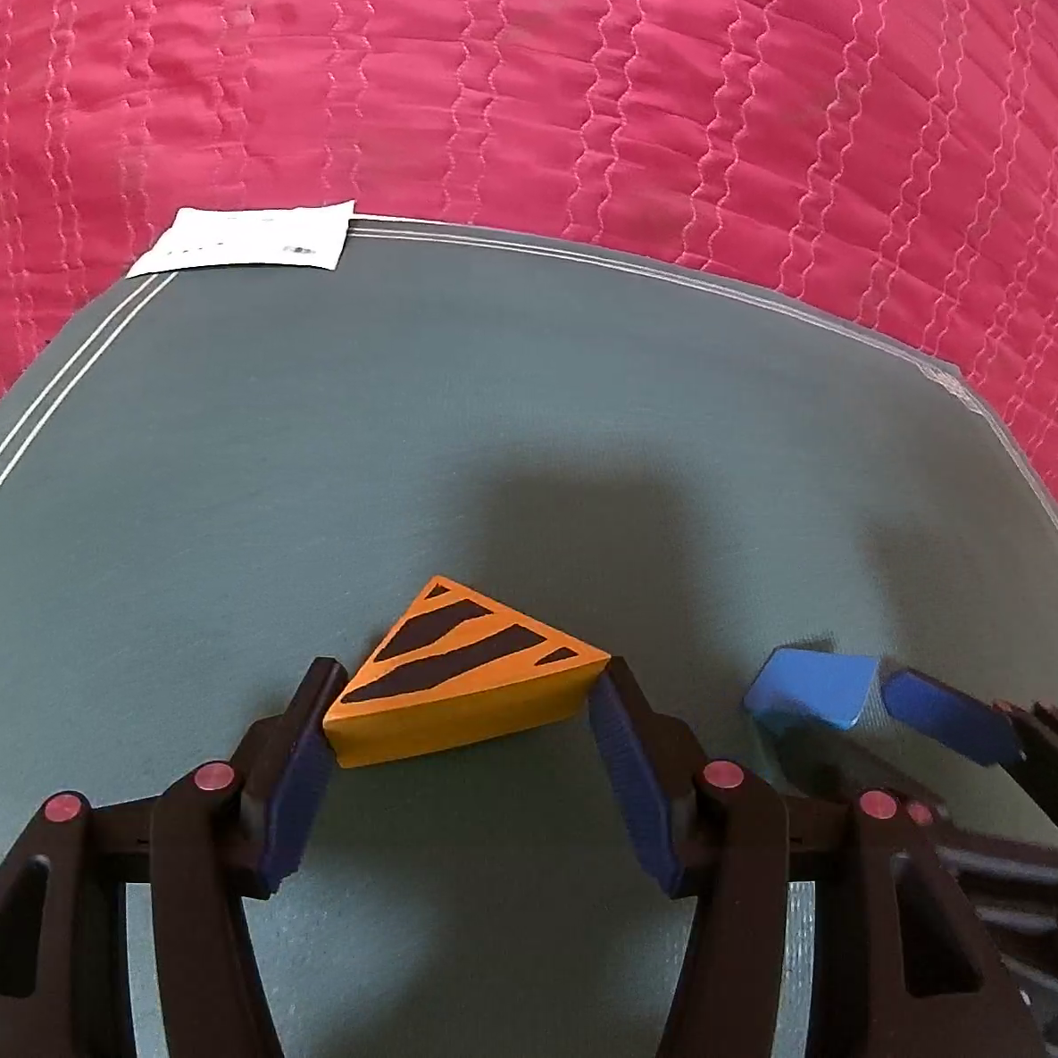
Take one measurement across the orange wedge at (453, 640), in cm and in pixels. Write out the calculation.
Actual size: about 3.8 cm
Endpoints: (437, 576), (479, 743)
Size in the image = sqrt((479 - 437)^2 + (743 - 576)^2) = 172 px
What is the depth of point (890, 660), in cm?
16.9
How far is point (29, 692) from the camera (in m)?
0.121
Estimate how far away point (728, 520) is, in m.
0.207
